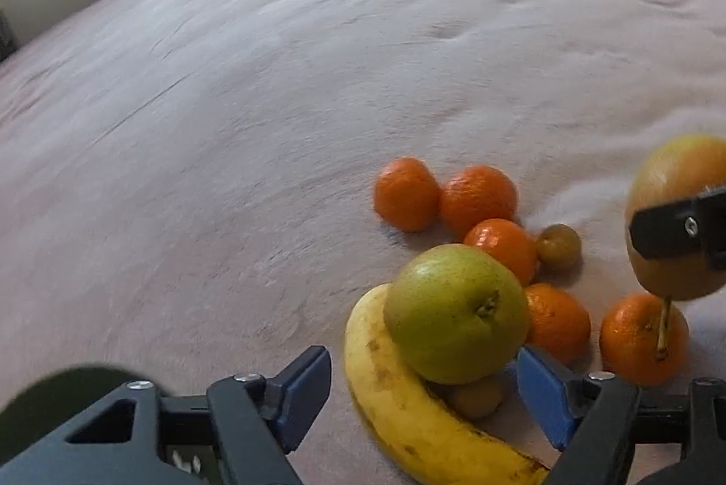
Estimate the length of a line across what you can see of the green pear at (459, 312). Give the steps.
True size ~ 6.1 cm
Opposite edges: (412, 368), (501, 264)
Size in the image = sqrt((501 - 412)**2 + (368 - 264)**2) = 137 px
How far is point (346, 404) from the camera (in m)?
0.251
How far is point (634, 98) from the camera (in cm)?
36.8
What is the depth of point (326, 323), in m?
0.284
